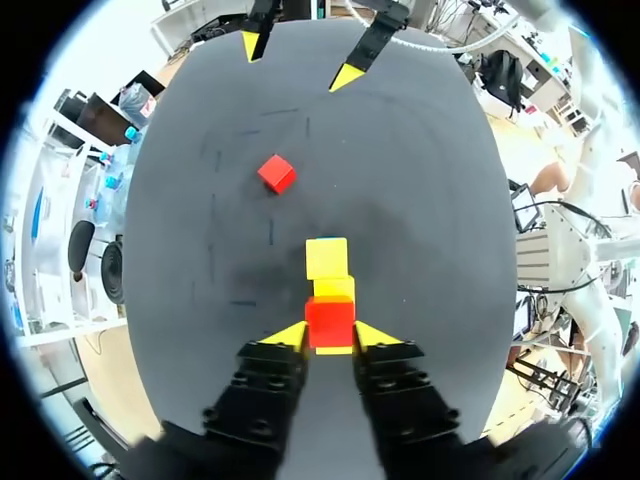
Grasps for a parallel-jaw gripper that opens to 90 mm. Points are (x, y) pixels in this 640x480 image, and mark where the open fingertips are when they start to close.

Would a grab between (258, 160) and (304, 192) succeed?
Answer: Yes

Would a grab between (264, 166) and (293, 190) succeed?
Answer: Yes

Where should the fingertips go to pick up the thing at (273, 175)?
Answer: [[255, 175], [304, 180]]

